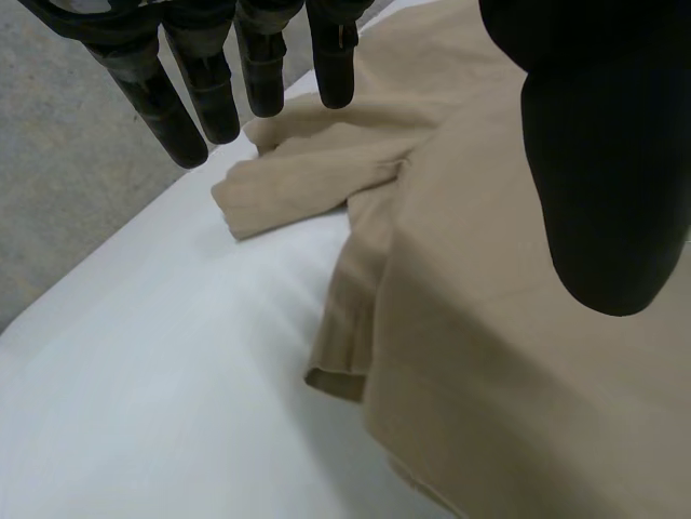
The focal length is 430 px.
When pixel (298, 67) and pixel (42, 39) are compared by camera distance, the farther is pixel (298, 67).
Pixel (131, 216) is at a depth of 62.6 centimeters.
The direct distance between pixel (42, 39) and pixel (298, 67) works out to 33.7 centimeters.
